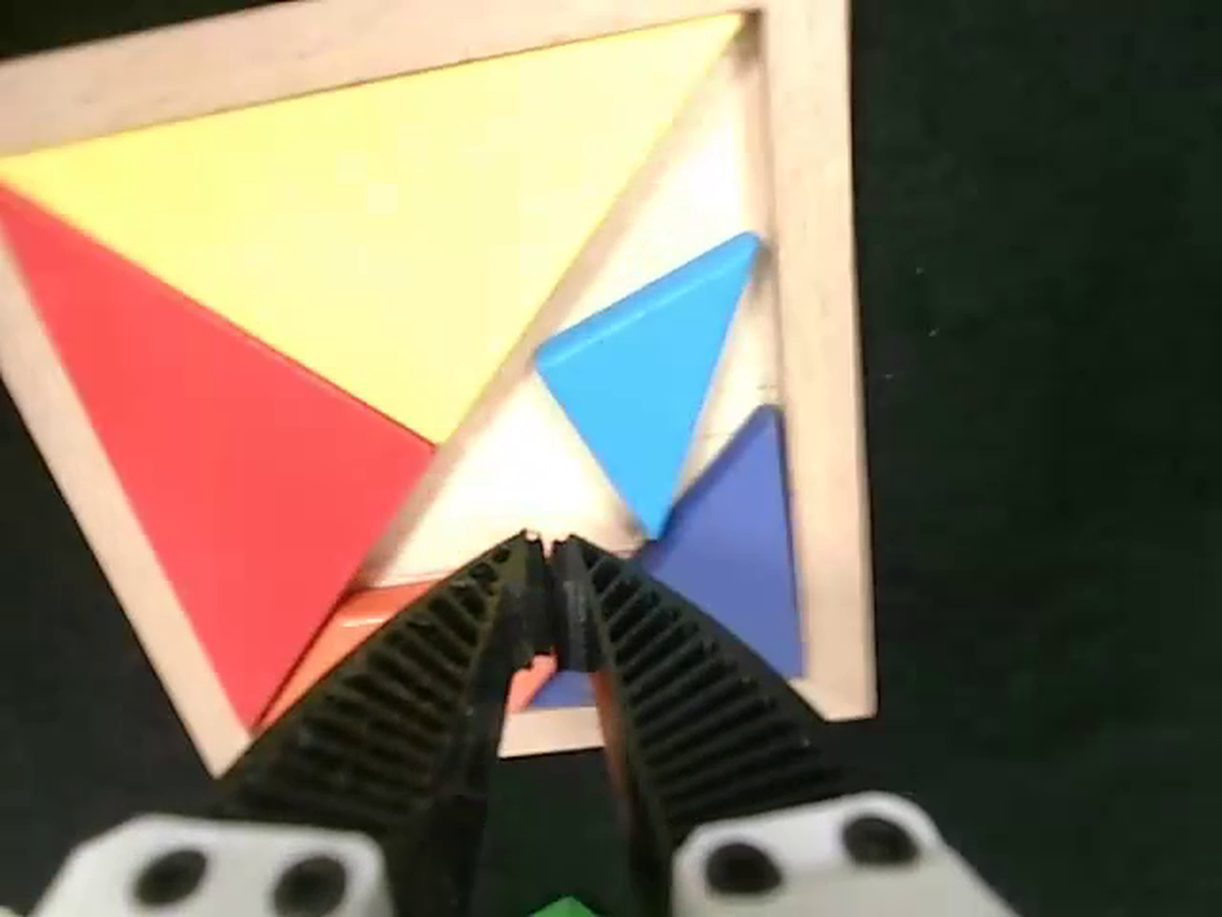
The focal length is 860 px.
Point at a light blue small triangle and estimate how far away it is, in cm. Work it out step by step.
Pixel: (638, 373)
Edges: (558, 334), (713, 388)
Apparent size = sqrt((713 - 558)^2 + (388 - 334)^2) = 164 px
Real size ≈ 2.4 cm
Depth = focal length * real size / apparent size = 860 * 2.4 / 164 = 12.6 cm
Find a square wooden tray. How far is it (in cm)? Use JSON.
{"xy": [820, 381], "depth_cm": 12.7}
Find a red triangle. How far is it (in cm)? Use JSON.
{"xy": [191, 461], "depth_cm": 13.2}
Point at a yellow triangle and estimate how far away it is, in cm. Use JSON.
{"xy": [380, 232], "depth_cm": 11.7}
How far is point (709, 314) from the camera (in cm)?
12.1
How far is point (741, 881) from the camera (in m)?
0.077
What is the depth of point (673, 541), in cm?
13.8
